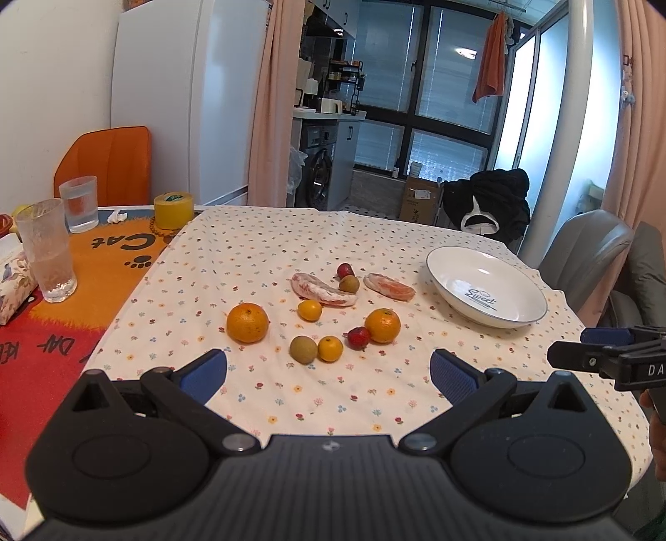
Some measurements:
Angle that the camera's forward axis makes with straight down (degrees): 60
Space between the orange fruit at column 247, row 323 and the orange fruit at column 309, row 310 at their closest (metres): 0.05
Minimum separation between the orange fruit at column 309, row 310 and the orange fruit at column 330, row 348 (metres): 0.05
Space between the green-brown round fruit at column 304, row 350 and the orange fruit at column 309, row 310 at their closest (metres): 0.05
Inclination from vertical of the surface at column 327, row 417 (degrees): 90
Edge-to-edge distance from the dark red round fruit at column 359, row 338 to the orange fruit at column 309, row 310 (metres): 0.05
